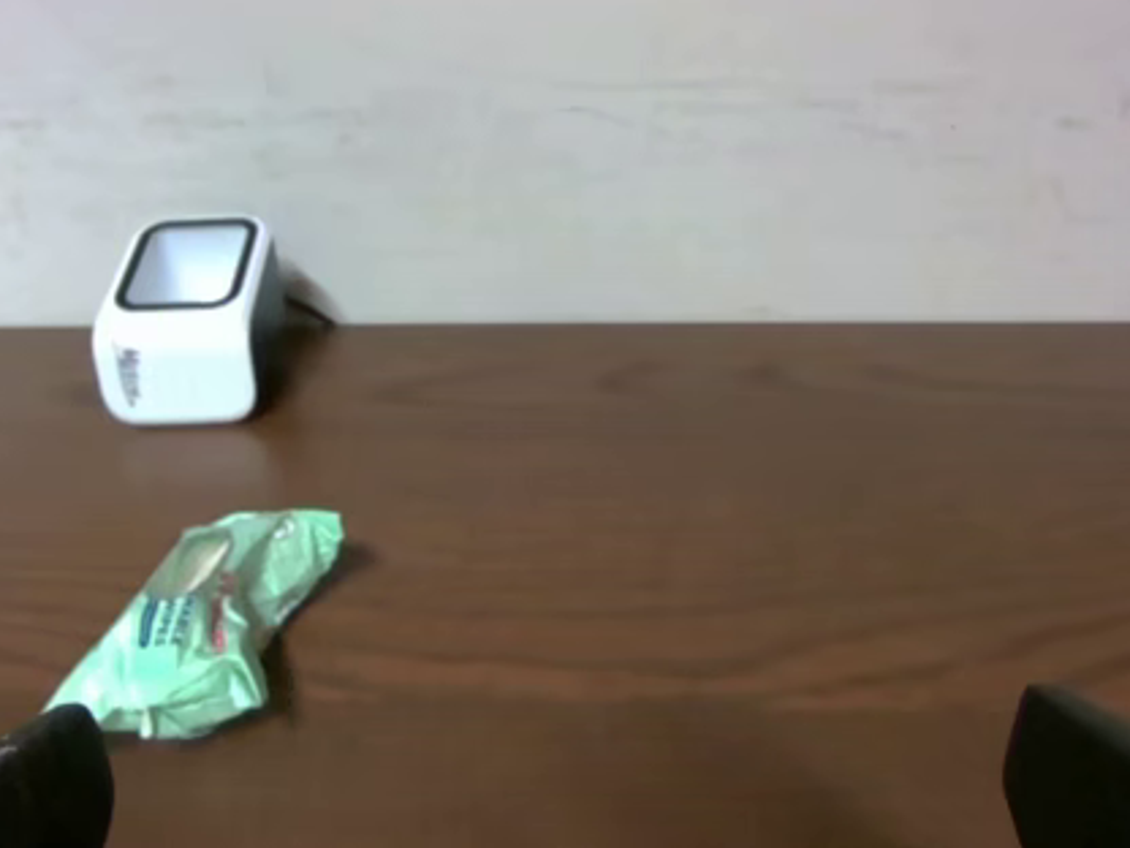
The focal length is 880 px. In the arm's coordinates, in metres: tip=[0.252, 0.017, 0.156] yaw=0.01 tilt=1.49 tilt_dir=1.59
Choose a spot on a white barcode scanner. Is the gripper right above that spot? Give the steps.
White barcode scanner: at (188, 316)
Spot straight below the gripper: below the picture
Gap right in the picture ~ -0.200 m
Gap up in the picture ~ 0.391 m
Picture right, in the arm's axes = (cos(yaw), sin(yaw)) = (cos(0.01), sin(0.01)) = (1.000, 0.010)
Picture up, in the arm's axes = (-sin(yaw), cos(yaw)) = (-0.010, 1.000)
Move = gap right * picture right + gap up * picture up = -0.200 * (1.000, 0.010) + 0.391 * (-0.010, 1.000) = (-0.204, 0.389) m
New position = tip + move = (0.252, 0.017) + (-0.204, 0.389) = (0.048, 0.406) m
Length of the move = sqrt((-0.204)**2 + 0.389**2) = 0.439 m
Lined up (within 0.02 m)? 0.439 >= 0.02, so no
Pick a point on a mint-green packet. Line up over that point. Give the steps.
Mint-green packet: at (172, 678)
Spot straight below the gripper: below the picture
Gap right in the picture ~ -0.128 m
Gap up in the picture ~ 0.151 m
Picture right, in the arm's axes = (cos(yaw), sin(yaw)) = (cos(0.01), sin(0.01)) = (1.000, 0.010)
Picture up, in the arm's axes = (-sin(yaw), cos(yaw)) = (-0.010, 1.000)
Move = gap right * picture right + gap up * picture up = -0.128 * (1.000, 0.010) + 0.151 * (-0.010, 1.000) = (-0.130, 0.150) m
New position = tip + move = (0.252, 0.017) + (-0.130, 0.150) = (0.122, 0.167) m
Length of the move = sqrt((-0.130)**2 + 0.150**2) = 0.198 m
Lined up already (within 0.02 m)? 0.198 >= 0.02, so no
